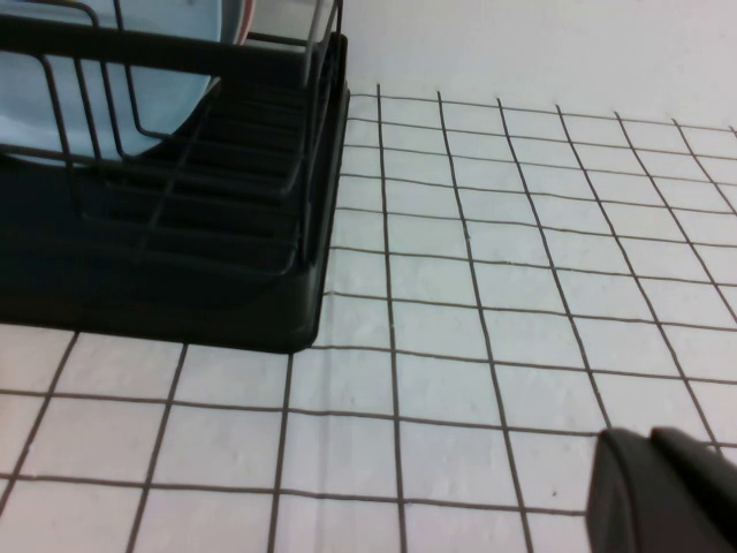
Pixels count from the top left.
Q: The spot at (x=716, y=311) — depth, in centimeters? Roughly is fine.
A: I'd say 43 centimeters.
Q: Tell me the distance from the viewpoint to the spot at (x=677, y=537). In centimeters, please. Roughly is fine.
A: Maybe 8 centimeters.
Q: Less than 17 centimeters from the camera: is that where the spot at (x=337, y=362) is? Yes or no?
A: No.
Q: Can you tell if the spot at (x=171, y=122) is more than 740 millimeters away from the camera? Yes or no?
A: No.
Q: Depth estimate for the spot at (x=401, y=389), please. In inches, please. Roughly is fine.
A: It's about 14 inches away.
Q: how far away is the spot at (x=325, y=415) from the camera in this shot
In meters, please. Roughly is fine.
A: Roughly 0.33 meters.
